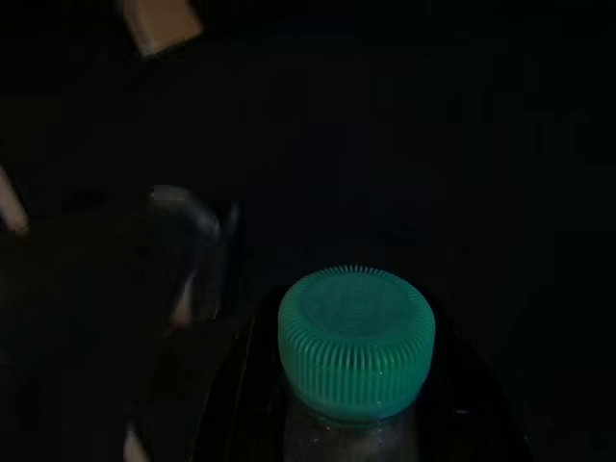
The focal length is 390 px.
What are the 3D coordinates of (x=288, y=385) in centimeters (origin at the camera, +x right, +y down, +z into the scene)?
(-0.4, 2.8, 6.8)

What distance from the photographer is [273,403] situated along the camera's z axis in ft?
0.21

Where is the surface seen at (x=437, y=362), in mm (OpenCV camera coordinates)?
(23, 25, 71)

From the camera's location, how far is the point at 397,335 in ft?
0.21

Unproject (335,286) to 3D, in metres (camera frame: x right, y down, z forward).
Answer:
(0.005, 0.011, 0.074)

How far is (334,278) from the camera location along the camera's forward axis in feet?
0.25

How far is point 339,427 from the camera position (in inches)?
2.63

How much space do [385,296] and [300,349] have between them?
0.02 meters

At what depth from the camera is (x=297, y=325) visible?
2.56 inches

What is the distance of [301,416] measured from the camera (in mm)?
69

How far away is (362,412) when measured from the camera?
0.06 m

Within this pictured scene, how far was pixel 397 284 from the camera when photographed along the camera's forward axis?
3.00 inches

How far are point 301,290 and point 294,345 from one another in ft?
0.04

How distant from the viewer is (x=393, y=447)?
67mm
